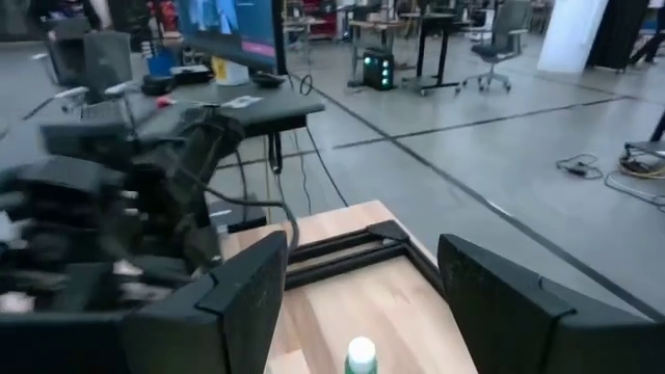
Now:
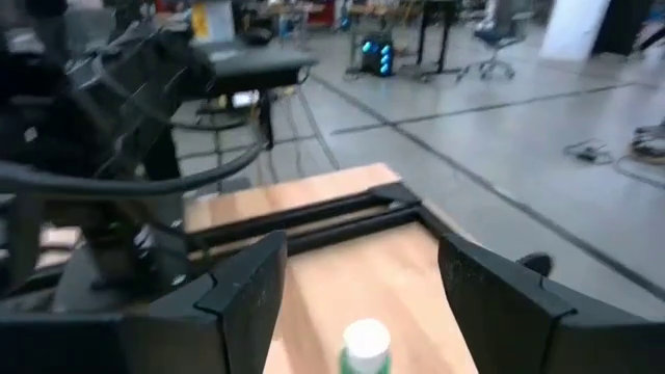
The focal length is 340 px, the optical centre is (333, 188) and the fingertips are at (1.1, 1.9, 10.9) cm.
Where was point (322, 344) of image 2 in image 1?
[332, 356]
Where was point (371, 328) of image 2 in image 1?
[362, 342]
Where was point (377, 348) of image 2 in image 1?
[368, 355]
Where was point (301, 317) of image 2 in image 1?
[317, 336]
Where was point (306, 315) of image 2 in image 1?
[320, 334]
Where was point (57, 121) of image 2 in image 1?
[148, 200]
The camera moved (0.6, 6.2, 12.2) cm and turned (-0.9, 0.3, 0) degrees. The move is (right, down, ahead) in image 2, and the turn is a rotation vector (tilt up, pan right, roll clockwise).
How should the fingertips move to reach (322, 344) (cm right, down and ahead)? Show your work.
In image 1: (332, 356)
Lens distortion: small
Corrected for the turn = (332, 356) rotated by (0.9, -0.3, 0) degrees = (330, 349)
Shift in x = 330 − 322 = 8 px, too small to triangulate
Estimated depth ≈ 32.0 cm
Right of the camera = (x − centre x) × depth ÷ focal length = (322 − 333) × 32.0 ÷ 340 = -1.0 cm
Down from the camera = (y − centre y) × depth ÷ focal length = (344 − 188) × 32.0 ÷ 340 = 14.7 cm
Offset = (right, down, depth) − fingertips = (-1.0, 14.7, 32.0) − (1.1, 1.9, 10.9) = (-2.1, 12.8, 21.1) cm
Would the fingertips close on that exact spot? no
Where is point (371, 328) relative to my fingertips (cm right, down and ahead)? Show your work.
In image 1: (362, 342)
Lens distortion: small, but the point shifts too little to triangulate reliably
Estimated depth ≈ 21.9 cm
Right of the camera = (x − centre x) × depth ÷ focal length = (371 − 333) × 21.9 ÷ 340 = 2.4 cm
Down from the camera = (y − centre y) × depth ÷ focal length = (328 − 188) × 21.9 ÷ 340 = 9.0 cm
Offset = (right, down, depth) − fingertips = (2.4, 9.0, 21.9) − (1.1, 1.9, 10.9) = (1.3, 7.1, 11.0) cm
Would the fingertips close on that exact spot? no
